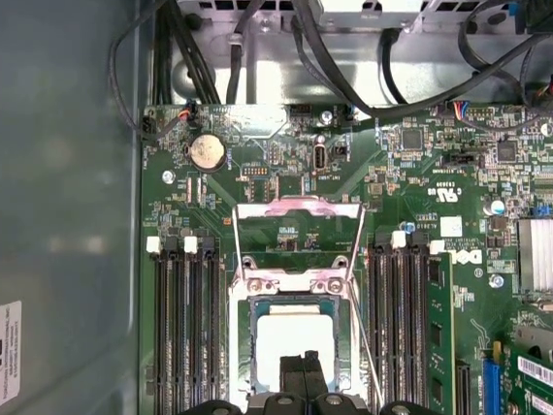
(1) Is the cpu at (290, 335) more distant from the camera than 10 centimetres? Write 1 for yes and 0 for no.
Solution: 1
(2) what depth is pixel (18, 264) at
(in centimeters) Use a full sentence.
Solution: Pixel (18, 264) lies at roughly 12.3 centimetres from the camera.
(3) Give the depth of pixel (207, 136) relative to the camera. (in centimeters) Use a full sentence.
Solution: From the lens, pixel (207, 136) is about 22.6 centimetres away.
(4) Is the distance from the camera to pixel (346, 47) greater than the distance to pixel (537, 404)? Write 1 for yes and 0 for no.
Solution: 1
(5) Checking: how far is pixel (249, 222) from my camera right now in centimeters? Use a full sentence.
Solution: Pixel (249, 222) lies at roughly 22.8 centimetres from the camera.
